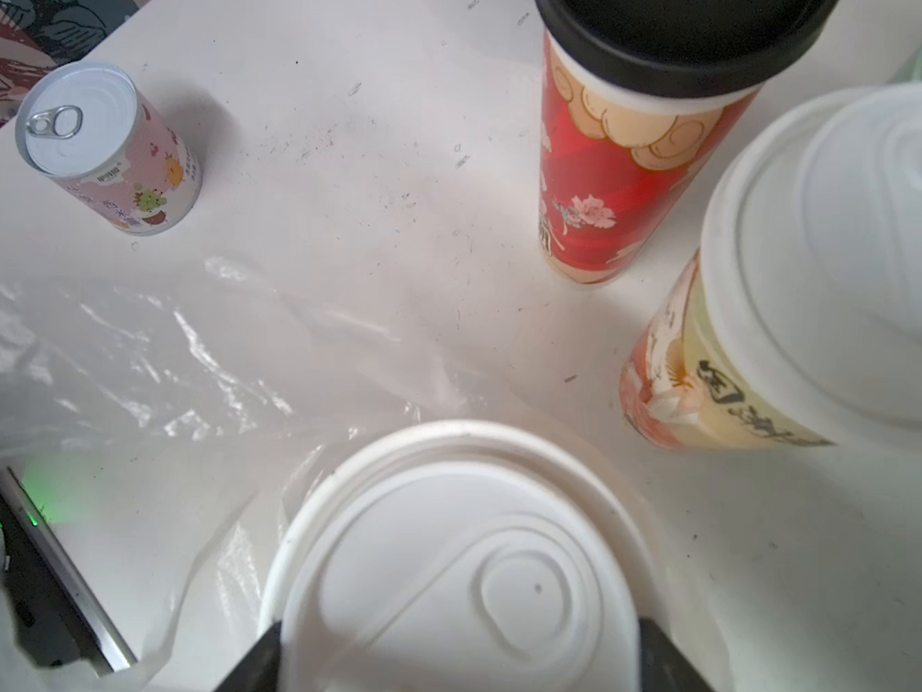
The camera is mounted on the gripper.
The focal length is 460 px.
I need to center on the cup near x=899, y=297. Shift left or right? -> Compared with the jaws, the cup near x=899, y=297 is off to the right.
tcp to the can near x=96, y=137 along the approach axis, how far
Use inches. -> Depth-wise, along the approach, the can near x=96, y=137 lies in front of the fingers by 9.3 in.
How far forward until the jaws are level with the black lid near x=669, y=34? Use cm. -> The black lid near x=669, y=34 lies ahead of the gripper tips, along the gripper axis, by 8.7 cm.
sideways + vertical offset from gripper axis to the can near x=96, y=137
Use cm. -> The sideways and vertical offset from the gripper's axis to the can near x=96, y=137 is 21.6 cm to the left and 8.6 cm up.
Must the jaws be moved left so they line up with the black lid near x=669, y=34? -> No.
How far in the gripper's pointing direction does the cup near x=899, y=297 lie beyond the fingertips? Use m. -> Only counting the approach direction, the cup near x=899, y=297 is forward of the fingertip plane by 0.033 m.
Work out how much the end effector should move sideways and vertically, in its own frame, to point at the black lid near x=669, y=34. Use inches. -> The sideways and vertical offset from the gripper's axis to the black lid near x=669, y=34 is 2.1 in to the right and 4.3 in up.
